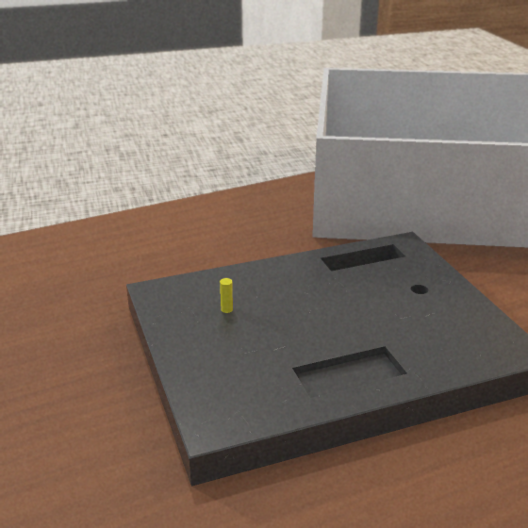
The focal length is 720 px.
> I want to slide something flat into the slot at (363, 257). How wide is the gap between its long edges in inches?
0.5
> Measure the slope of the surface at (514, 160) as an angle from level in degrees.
90
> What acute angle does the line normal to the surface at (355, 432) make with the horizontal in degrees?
0
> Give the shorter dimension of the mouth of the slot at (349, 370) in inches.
0.7
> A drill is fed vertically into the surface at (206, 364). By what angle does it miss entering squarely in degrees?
0
